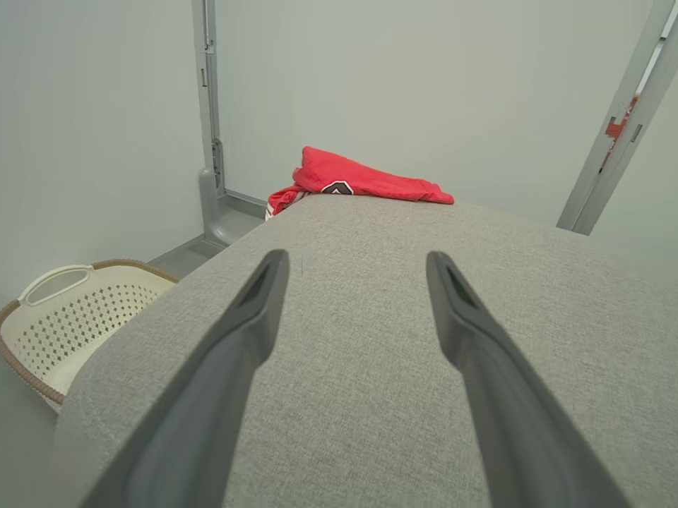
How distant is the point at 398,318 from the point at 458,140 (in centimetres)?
62.5

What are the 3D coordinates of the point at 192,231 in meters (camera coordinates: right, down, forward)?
(-0.356, -0.055, 0.842)

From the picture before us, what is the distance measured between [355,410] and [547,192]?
73.0 cm

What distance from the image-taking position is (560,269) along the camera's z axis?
0.366 meters

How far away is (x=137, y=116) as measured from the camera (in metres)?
0.617

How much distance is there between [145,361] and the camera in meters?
0.250

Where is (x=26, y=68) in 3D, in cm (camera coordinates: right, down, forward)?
(-42.7, -25.4, 45.0)

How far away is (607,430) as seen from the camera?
0.718 ft

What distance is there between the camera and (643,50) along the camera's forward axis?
22.65 inches

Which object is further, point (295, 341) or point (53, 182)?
point (53, 182)

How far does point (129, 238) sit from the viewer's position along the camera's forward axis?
69.0cm

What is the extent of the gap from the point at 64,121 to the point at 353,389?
0.594 metres

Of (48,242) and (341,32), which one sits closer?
(48,242)

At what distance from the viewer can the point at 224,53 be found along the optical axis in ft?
3.012

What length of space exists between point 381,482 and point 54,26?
2.201ft

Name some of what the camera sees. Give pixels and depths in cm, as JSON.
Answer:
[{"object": "basket", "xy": [85, 310], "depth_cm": 63.2}, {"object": "garment", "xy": [358, 183], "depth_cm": 51.2}]

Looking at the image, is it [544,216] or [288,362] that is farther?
[544,216]

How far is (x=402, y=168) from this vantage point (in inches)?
33.86
